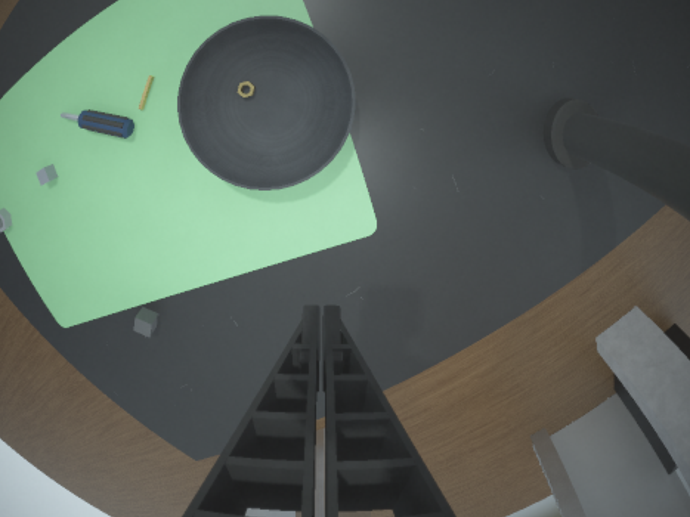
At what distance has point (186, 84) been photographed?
27.8 centimetres

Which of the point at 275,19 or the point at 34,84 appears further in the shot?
the point at 34,84

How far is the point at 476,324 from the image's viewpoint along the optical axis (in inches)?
19.17

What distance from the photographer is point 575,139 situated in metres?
0.32

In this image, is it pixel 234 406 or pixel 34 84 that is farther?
pixel 234 406

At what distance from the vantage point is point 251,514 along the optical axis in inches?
42.25

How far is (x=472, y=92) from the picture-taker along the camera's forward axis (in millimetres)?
340

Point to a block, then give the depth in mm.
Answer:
(145, 322), 423 mm

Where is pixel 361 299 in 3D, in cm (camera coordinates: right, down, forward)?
(2.2, 5.3, 45.3)

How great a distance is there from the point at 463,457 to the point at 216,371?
86.13 inches

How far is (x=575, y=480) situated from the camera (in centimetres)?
165.2

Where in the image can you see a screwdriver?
[102, 123]

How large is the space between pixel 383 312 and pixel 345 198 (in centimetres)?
16.8

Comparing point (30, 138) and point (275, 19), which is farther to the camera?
point (30, 138)

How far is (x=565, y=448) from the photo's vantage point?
1889 mm

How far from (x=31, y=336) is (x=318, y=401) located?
199.8cm

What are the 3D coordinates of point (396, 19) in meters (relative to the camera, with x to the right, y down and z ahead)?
(0.059, -0.249, 0.301)

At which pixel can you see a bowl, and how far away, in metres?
(279, 108), 0.335 metres

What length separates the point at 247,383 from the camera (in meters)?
0.52

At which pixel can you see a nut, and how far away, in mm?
(251, 87), 314 mm

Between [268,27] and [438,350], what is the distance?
1.571 ft
